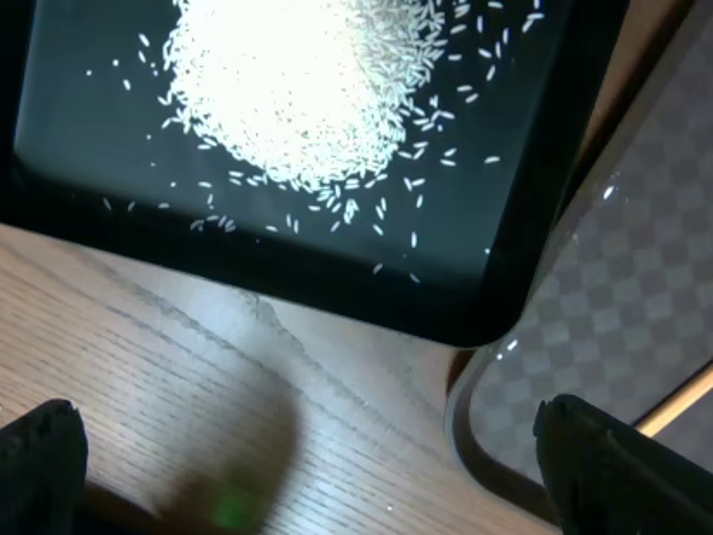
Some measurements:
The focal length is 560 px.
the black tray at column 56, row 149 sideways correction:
12.7 cm to the left
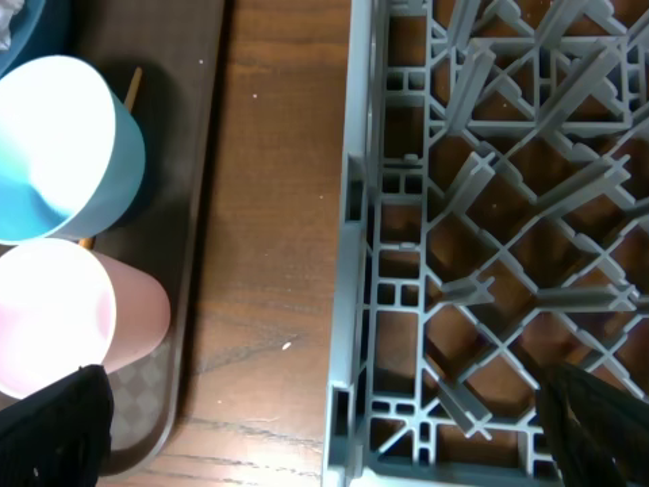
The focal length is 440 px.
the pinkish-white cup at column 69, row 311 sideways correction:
14.9 cm to the left
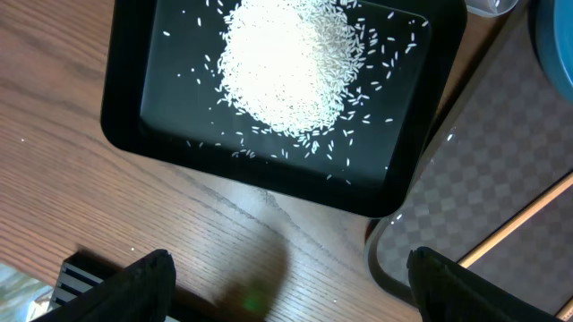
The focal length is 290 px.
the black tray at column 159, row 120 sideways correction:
12.7 cm to the left
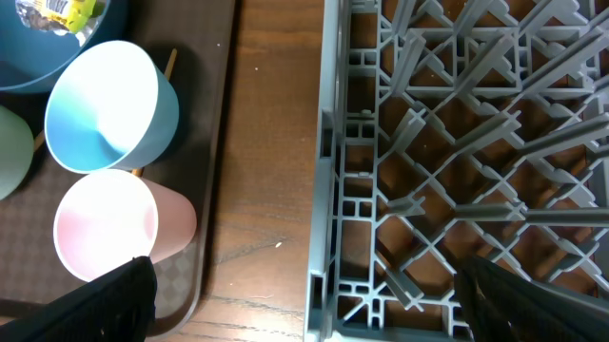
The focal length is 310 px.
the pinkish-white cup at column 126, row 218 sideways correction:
14.9 cm to the left
